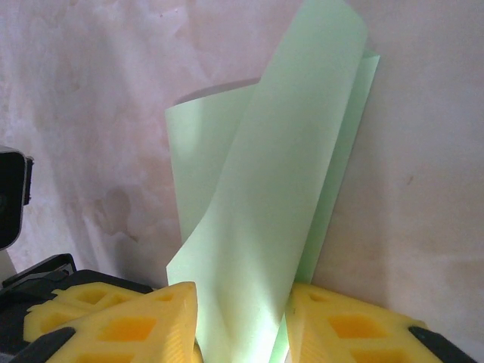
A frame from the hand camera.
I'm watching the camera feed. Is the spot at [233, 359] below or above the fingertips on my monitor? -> Below.
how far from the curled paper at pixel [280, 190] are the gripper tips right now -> 3.7 centimeters.
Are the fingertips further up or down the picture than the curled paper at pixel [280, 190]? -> Down.
